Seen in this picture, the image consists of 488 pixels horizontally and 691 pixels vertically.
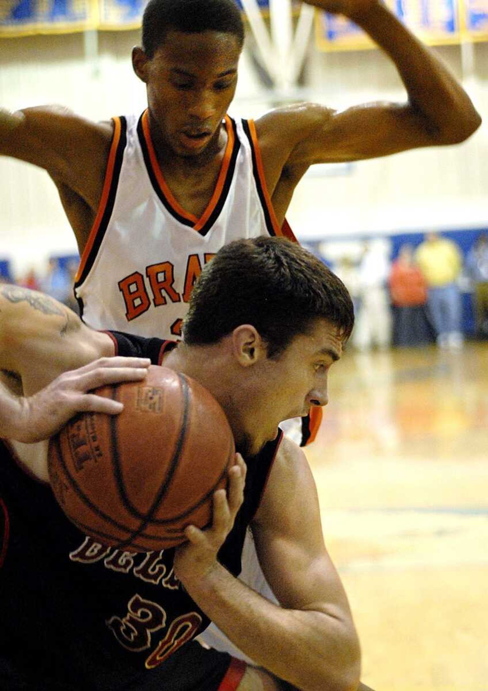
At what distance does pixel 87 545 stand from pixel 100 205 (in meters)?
1.36

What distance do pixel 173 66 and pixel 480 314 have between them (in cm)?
1464

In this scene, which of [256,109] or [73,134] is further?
[256,109]

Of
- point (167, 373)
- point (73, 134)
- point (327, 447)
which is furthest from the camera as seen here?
point (327, 447)

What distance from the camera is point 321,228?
17.9 m

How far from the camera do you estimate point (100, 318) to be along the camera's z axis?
3.31m

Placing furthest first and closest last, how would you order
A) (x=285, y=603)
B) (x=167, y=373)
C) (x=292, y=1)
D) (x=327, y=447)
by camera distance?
(x=292, y=1), (x=327, y=447), (x=285, y=603), (x=167, y=373)

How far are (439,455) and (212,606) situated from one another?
5.01 m

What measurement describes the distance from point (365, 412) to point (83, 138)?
6415mm

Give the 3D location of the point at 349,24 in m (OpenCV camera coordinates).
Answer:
(1.91, -5.83, 17.05)

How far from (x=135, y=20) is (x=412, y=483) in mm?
13683

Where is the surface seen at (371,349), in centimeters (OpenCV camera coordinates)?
(235, 8, 1727)

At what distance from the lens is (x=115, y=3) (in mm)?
17406

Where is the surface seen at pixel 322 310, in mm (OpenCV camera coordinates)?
(182, -82, 2176)

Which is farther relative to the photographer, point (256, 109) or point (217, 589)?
point (256, 109)

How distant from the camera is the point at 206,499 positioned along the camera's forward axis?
1.97 metres

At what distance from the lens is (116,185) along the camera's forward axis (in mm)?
3186

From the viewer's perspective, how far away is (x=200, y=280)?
2.25 m

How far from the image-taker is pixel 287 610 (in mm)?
2275

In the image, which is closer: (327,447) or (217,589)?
(217,589)

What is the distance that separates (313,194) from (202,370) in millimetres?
16159

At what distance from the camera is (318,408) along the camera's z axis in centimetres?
334

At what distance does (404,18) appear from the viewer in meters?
16.8
